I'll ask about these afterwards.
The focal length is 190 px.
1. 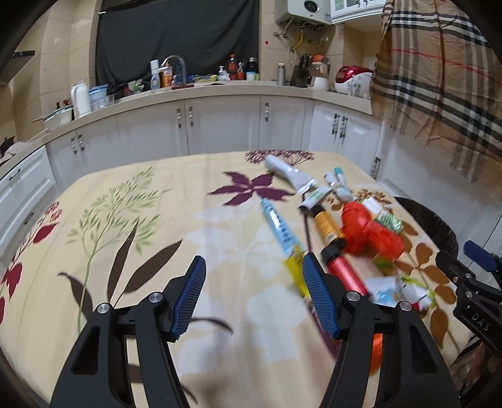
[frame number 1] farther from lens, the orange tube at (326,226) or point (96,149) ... point (96,149)
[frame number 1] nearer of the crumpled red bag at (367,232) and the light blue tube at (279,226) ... crumpled red bag
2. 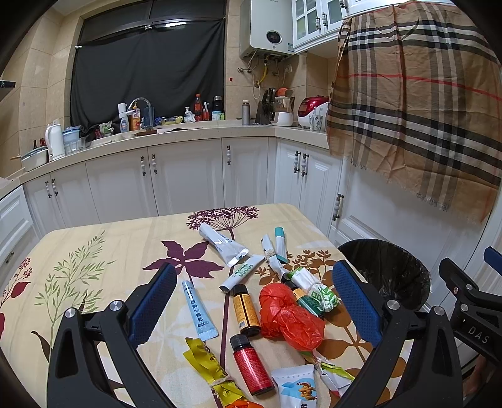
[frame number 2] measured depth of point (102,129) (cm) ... 113.9
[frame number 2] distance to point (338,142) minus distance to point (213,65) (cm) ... -68.9
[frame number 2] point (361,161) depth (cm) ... 53.0
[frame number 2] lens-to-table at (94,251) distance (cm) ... 29.5
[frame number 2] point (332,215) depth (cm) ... 79.1
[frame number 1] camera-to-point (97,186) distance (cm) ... 33.4
